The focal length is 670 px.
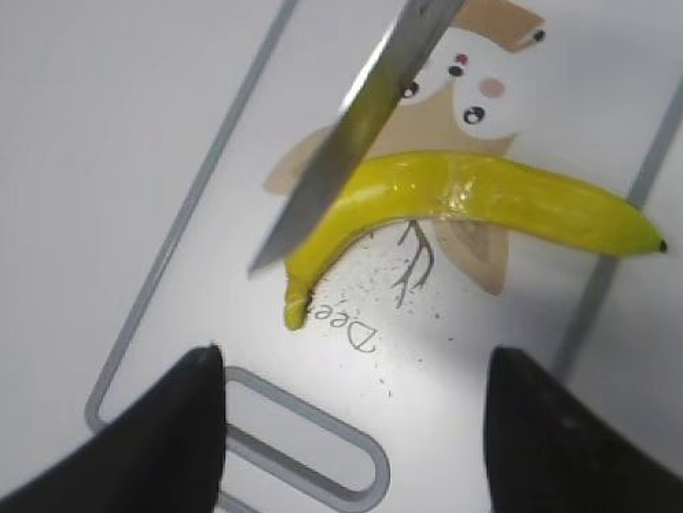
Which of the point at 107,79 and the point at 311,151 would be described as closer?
the point at 311,151

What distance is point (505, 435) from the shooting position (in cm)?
10.7

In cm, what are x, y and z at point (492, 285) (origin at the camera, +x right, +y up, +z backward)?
(7.8, -1.5, -35.1)

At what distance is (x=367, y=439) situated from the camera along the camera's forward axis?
0.361 meters

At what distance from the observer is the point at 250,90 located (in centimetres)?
39.1

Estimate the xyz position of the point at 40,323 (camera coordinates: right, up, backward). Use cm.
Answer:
(-18.3, -4.1, -41.6)

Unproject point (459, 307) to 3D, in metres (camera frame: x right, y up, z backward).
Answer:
(0.062, -0.026, -0.354)

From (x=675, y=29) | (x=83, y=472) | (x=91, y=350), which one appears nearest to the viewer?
(x=83, y=472)

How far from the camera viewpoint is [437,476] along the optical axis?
1.158ft

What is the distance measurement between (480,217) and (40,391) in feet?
0.921

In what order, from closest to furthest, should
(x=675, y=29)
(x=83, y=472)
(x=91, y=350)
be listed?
(x=83, y=472) < (x=675, y=29) < (x=91, y=350)

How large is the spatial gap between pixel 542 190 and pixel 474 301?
2.73 inches

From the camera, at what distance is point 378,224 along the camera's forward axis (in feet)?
1.200

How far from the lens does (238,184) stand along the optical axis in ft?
1.274

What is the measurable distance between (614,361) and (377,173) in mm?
150

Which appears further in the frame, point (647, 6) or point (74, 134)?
point (74, 134)

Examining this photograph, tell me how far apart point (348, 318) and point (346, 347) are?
0.015 metres

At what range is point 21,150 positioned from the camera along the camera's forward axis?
428 mm

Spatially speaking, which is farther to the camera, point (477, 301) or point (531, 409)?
point (477, 301)

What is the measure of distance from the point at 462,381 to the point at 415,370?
0.080ft

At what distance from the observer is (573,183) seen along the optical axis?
31.8 cm

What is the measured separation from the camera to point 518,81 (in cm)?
35.5

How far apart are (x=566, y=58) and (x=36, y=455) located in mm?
377
